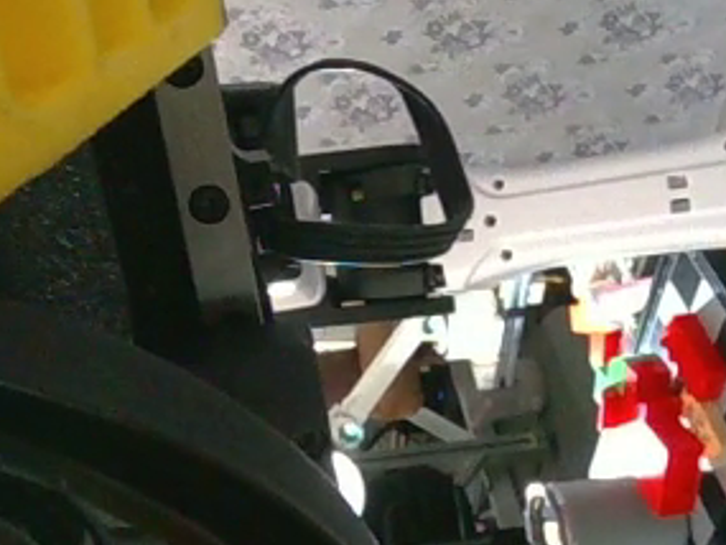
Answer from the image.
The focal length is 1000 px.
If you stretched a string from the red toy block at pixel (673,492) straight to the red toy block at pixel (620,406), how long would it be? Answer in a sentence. My estimate is 3 inches.
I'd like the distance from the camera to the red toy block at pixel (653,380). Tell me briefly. Depth: 31 inches.
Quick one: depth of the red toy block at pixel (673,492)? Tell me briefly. Roughly 31 inches.
